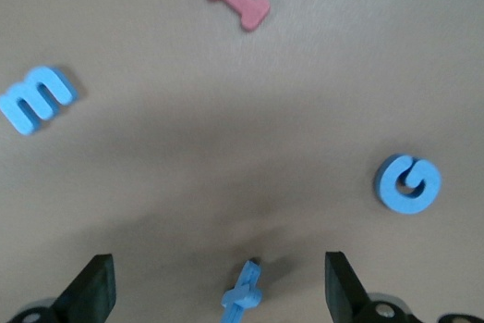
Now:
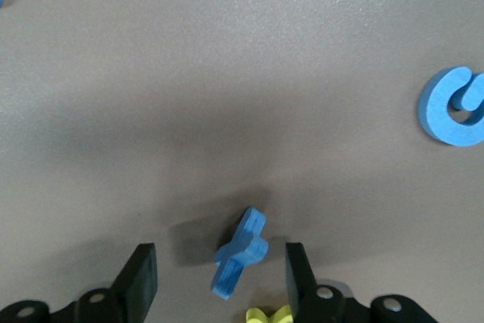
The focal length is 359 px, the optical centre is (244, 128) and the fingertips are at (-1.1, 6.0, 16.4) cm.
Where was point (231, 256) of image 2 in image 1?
[234, 301]
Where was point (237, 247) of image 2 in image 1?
[239, 293]
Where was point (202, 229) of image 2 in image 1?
[212, 278]
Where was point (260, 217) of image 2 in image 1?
[256, 269]
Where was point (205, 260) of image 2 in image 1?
[214, 303]
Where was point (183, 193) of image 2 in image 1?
[196, 250]
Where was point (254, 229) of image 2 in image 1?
[251, 279]
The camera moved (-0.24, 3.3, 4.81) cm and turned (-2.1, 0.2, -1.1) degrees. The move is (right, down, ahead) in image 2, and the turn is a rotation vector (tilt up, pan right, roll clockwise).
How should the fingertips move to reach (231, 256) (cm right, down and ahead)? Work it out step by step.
In image 1: (234, 301)
Lens distortion: small
Corrected for the turn = (234, 301) rotated by (2.1, -0.2, 1.1) degrees = (230, 285)
Parallax in y = 285 − 256 = 29 px
Pixels from centre = 285 − 128 = 157 px
Depth = (focal length × move down − pixels from centre × move ahead) ÷ parallax = (359 × 3.3 − 157 × 4.81) ÷ 29 = (1184.7 − 755.17) ÷ 29 = 429.53 ÷ 29 = 14.8 cm
Right of the camera = (x − centre x) × depth ÷ focal length = (231 − 244) × 14.8 ÷ 359 = -0.5 cm
Down from the camera = (y − centre y) × depth ÷ focal length = (256 − 128) × 14.8 ÷ 359 = 5.3 cm
From the fingertips = (right, down, depth) − fingertips = (-0.5, 5.3, 14.8) − (-1.1, 6.0, 16.4) = (0.6, -0.7, -1.6) cm
Would the fingertips close on that exact spot? yes
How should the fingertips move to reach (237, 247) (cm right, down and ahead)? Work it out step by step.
In image 1: (239, 293)
Lens distortion: small
Corrected for the turn = (239, 293) rotated by (2.1, -0.2, 1.1) degrees = (235, 277)
Parallax in y = 277 − 247 = 30 px
Pixels from centre = 277 − 128 = 149 px
Depth = (focal length × move down − pixels from centre × move ahead) ÷ parallax = (359 × 3.3 − 149 × 4.81) ÷ 30 = (1184.7 − 716.69) ÷ 30 = 468.01 ÷ 30 = 15.6 cm
Right of the camera = (x − centre x) × depth ÷ focal length = (237 − 244) × 15.6 ÷ 359 = -0.3 cm
Down from the camera = (y − centre y) × depth ÷ focal length = (247 − 128) × 15.6 ÷ 359 = 5.2 cm
From the fingertips = (right, down, depth) − fingertips = (-0.3, 5.2, 15.6) − (-1.1, 6.0, 16.4) = (0.8, -0.8, -0.8) cm
Would the fingertips close on that exact spot? yes
